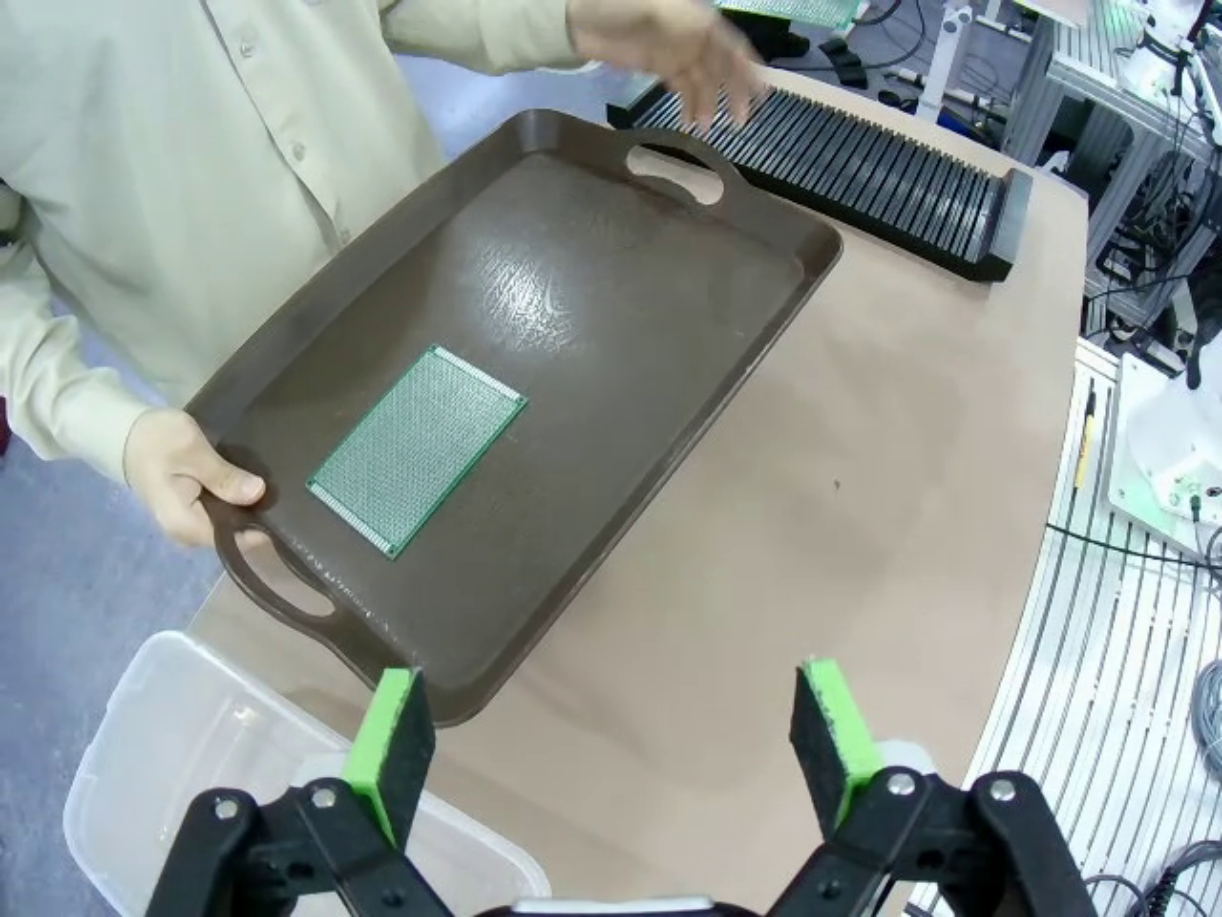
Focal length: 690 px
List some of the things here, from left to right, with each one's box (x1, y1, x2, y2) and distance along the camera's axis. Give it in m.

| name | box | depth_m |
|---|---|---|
| clear plastic container | [63, 632, 550, 917] | 0.434 |
| black slotted rack | [607, 82, 1031, 283] | 0.644 |

